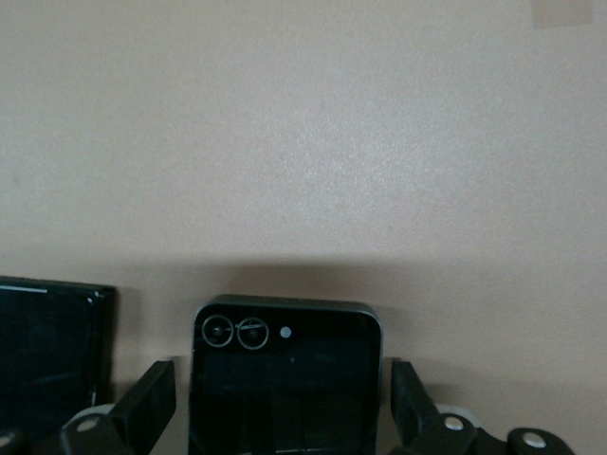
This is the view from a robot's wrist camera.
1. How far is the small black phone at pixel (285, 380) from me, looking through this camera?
approx. 14.0 cm
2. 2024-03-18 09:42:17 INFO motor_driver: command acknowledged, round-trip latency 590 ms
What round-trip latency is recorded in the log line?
590 ms
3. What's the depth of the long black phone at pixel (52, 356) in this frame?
approx. 14.2 cm
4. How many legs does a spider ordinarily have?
Eight legs
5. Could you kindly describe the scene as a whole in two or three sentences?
A pale beige surface fills most of the view, with soft shadows towards the lower part. At the bottom, a black device with two ringed lenses lies between two black gripper fingers, and another glossy black object is partly visible at the left edge. A small, slightly darker patch appears in the upper right corner.
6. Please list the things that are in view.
Black phone, dark glossy rectangular object, black gripper fingers, beige surface
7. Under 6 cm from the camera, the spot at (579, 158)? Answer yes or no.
no
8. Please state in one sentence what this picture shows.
The picture shows a glossy black phone with two round camera lenses between the black jaws of a gripper, with another dark, glossy object to the left, on a plain beige surface.
